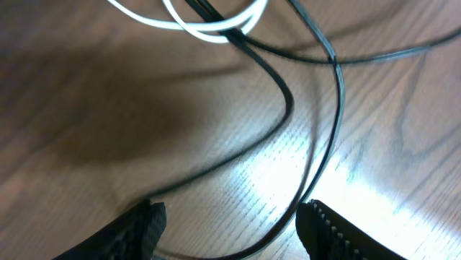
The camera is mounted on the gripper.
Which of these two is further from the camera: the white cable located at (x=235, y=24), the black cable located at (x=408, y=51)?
It would be the black cable.
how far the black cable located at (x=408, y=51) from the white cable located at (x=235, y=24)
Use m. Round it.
Roughly 0.14 metres.
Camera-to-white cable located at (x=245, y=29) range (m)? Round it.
0.16 metres, roughly.
